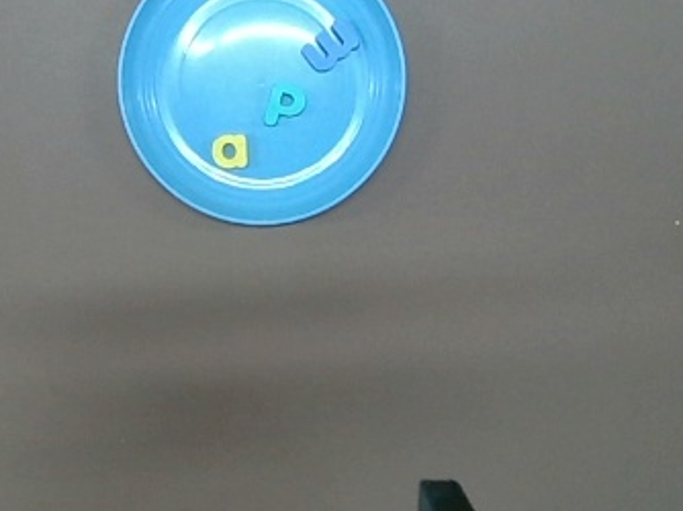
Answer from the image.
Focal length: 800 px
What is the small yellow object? A letter a
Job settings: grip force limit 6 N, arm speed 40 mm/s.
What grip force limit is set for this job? 6 N
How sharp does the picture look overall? Slightly soft and grainy
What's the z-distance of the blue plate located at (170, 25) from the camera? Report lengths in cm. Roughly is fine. 53 centimeters
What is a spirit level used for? It is used to check whether a surface is perfectly horizontal or vertical.
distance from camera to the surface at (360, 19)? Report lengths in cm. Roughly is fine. 55 centimeters
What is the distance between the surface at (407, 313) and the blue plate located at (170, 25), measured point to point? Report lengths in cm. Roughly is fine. 27 centimeters
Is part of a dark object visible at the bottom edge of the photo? Yes, a dark object pokes in at the bottom edge.
